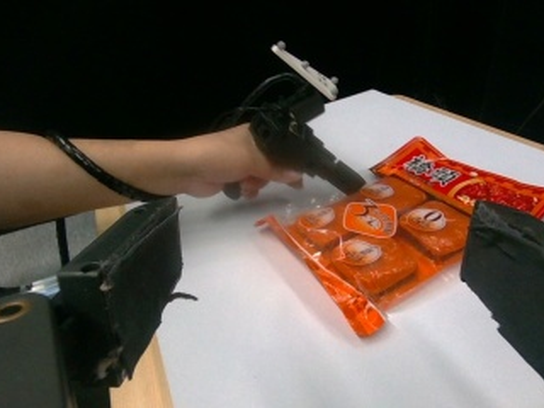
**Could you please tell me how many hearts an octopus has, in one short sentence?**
An octopus has three hearts.

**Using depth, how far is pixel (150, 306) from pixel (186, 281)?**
0.286 m

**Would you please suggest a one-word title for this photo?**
Packaging

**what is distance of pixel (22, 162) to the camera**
0.332 m

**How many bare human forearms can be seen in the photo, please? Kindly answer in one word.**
One

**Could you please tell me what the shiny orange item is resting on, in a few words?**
On a white surface

